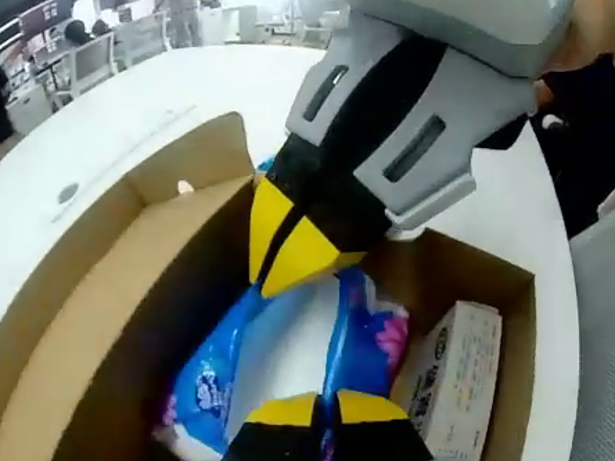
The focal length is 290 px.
[request] Nearer to camera: the surface at (268, 94), or the surface at (435, 87)? Format: JSON
[reply] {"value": "surface at (435, 87)"}
[request] Tell me how much more distant the surface at (208, 332) is than the surface at (169, 357). Give it in mm. Format: JSON
[reply] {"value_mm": 25}
[request] is the camera less than 50 mm away from the surface at (457, 186)
Format: JSON
[reply] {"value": false}
[request] What is the depth value of the surface at (423, 206), in mm? Format: JSON
[reply] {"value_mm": 86}
[request] Could you tell me how far apart the surface at (423, 206) and the surface at (208, 332) really are, in mm? Format: JSON
[reply] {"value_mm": 123}
[request] So how far away from us is the surface at (150, 269) in this picture, in mm? Format: JSON
[reply] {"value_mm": 118}
[request] Taking depth into account, what's the distance between the surface at (268, 94) and the surface at (435, 87), in mm? Format: JSON
[reply] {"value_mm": 428}
